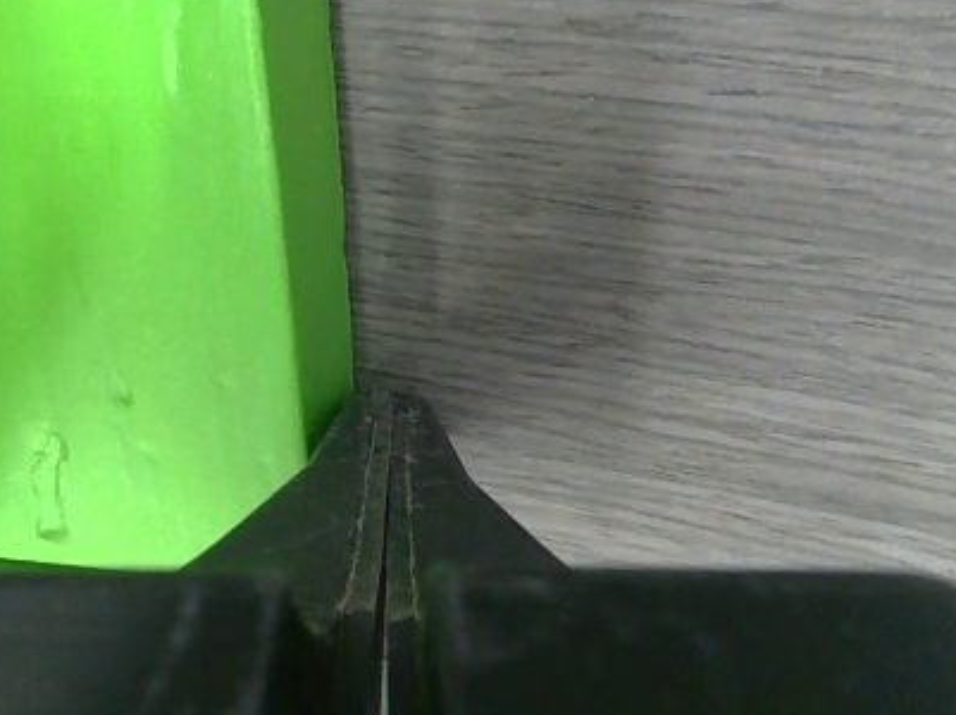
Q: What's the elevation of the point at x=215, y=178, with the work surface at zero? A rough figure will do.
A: 3 cm
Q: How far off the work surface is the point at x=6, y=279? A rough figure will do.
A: 3 cm
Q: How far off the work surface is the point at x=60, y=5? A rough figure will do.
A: 3 cm
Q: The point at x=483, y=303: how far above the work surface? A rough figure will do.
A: 0 cm
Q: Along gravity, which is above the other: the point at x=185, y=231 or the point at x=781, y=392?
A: The point at x=185, y=231
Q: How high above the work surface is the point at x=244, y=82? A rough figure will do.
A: 3 cm
